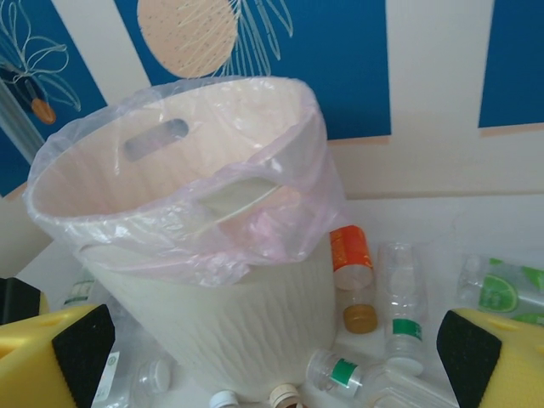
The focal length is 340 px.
fingertips—the bin located at (195, 255) distance (centimetres)? around 12.9 centimeters
fingertips—the orange-labelled bottle located at (350, 253) distance (centimetres)? around 37.6 centimeters
